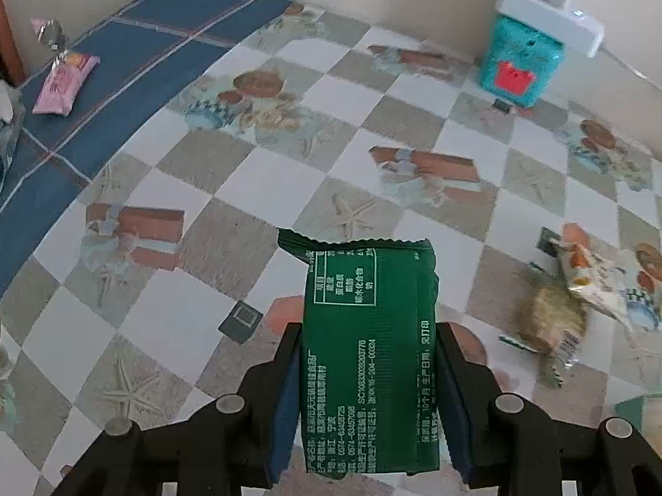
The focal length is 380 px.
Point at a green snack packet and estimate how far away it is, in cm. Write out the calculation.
Location: (371, 292)
Edges: (302, 354), (435, 345)
Span in pixels = √((435 - 302)² + (354 - 345)²) = 133 px
True span ≈ 3.7 cm
Distance from the camera = focal length · true span / span in pixels = 380 · 3.7 / 133 = 10.6 cm
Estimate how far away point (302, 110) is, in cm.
32.7
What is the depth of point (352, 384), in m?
0.099
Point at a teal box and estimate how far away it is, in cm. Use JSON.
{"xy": [521, 59], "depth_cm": 33.5}
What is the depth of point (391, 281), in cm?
10.9
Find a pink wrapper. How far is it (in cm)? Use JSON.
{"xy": [64, 82], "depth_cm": 28.3}
